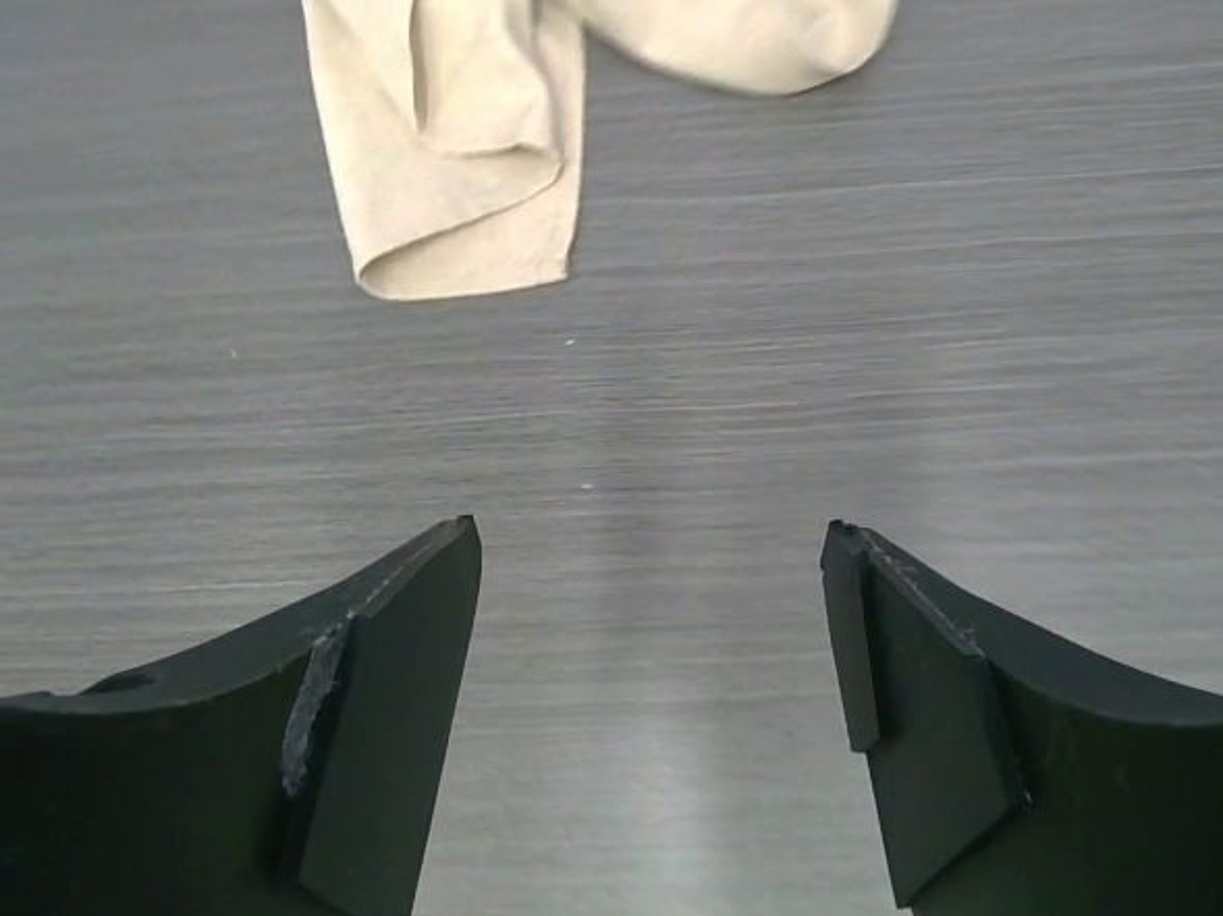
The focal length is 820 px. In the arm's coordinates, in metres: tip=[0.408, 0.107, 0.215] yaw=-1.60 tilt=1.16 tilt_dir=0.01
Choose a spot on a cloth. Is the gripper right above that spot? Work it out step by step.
Cloth: pixel (445, 52)
Spot straight below the gripper: (705, 620)
Gap right in the image ≈ -0.113 m
Gap up in the image ≈ 0.249 m
Image right, in the arm's axes = (cos(yaw), sin(yaw)) = (cos(-1.60), sin(-1.60)) = (-0.029, -1.000)
Image up, in the arm's axes = (-sin(yaw), cos(yaw)) = (1.000, -0.029)
Move = gap right × image right + gap up × image up = -0.113 × (-0.029, -1.000) + 0.249 × (1.000, -0.029) = (0.252, 0.106) m
Target = tip + move = (0.408, 0.107) + (0.252, 0.106) = (0.660, 0.213) m
Distance to move = √(0.252² + 0.106²) = 0.273 m
Lined up (within 0.02 m)? 0.273 ≥ 0.02, so no
